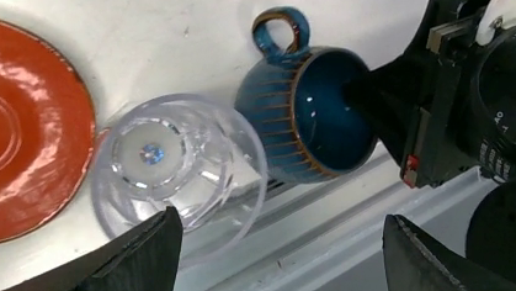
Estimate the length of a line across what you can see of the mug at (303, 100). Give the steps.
Real span ~ 11.1 cm
Endpoints: (292, 8), (313, 182)
Span in the image = sqrt((313 - 292)**2 + (182 - 8)**2) = 175 px
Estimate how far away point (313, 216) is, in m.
0.370
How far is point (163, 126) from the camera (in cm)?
30.4
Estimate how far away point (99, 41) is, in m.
0.279
